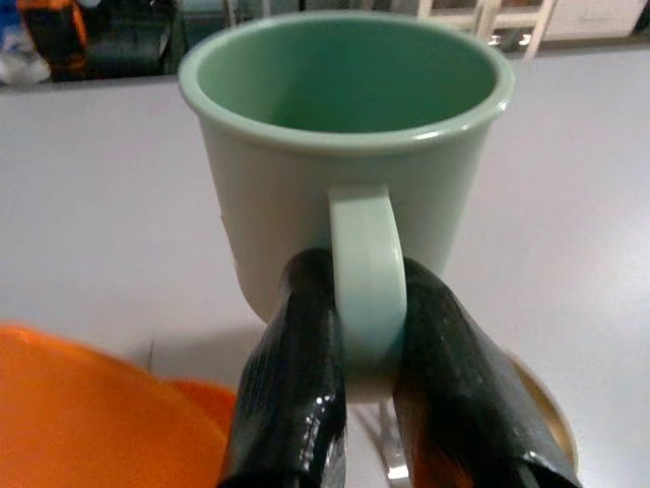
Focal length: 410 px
From where this photo was taken, how far away is the green mug at column 345, row 151?
A: 35.7 cm
B: 12.7 cm
C: 21.3 cm
D: 7.6 cm
D
From where this photo was taken, how far away is the surface at column 274, row 145?
A: 1.8 cm
B: 8.0 cm
C: 3.0 cm
D: 4.9 cm
B
From where this photo was taken, how far away is the surface at column 571, row 390?
A: 19.1 cm
B: 9.0 cm
A
